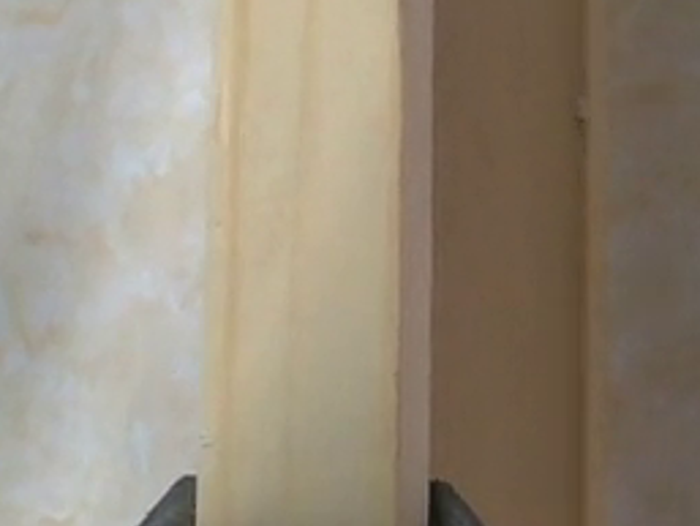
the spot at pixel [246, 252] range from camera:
11 cm
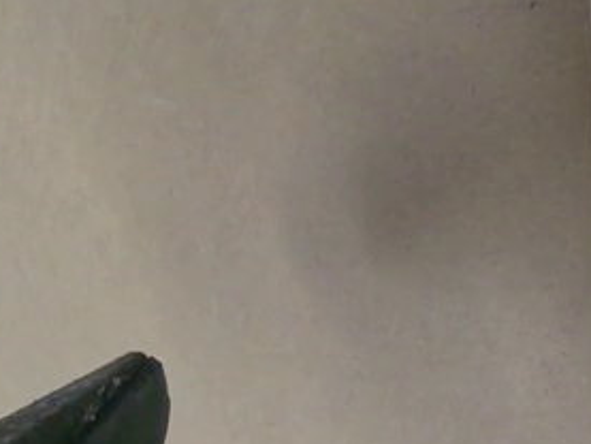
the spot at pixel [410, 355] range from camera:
18 cm
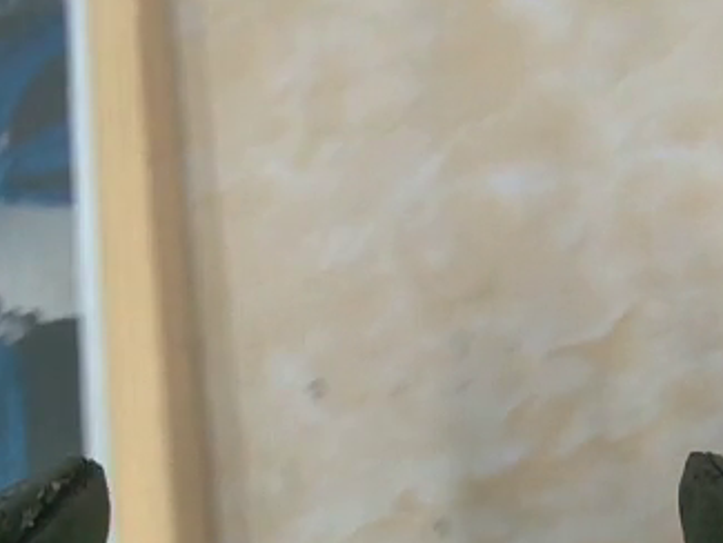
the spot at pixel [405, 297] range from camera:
29 cm
